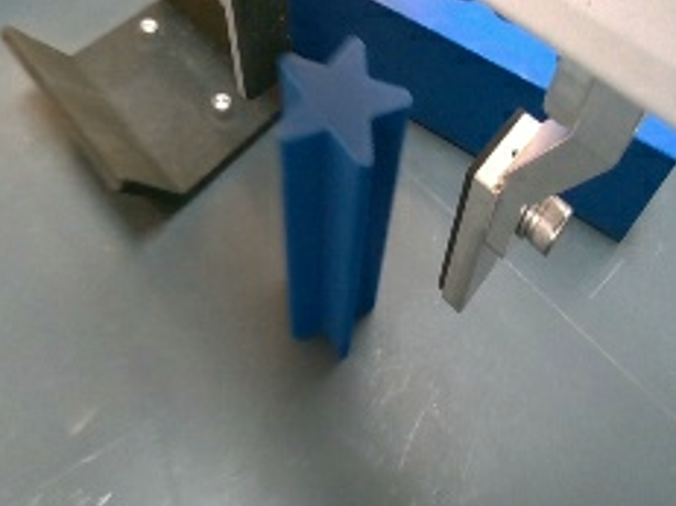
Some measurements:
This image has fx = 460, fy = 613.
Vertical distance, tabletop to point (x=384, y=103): 9.9 cm.
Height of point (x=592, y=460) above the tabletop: 0.0 cm.
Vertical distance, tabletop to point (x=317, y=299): 2.3 cm.
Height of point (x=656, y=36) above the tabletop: 16.1 cm.
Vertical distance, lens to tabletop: 19.7 cm.
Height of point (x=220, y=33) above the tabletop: 1.9 cm.
